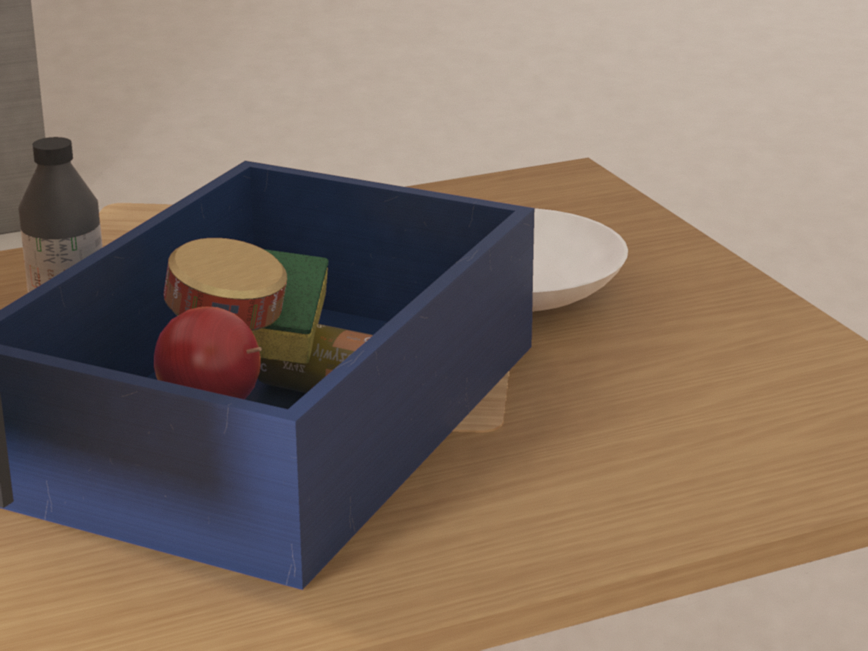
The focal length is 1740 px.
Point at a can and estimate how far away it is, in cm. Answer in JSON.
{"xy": [226, 280], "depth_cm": 121.6}
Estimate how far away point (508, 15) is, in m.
5.109
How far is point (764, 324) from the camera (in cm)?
143.8
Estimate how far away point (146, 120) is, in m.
4.256
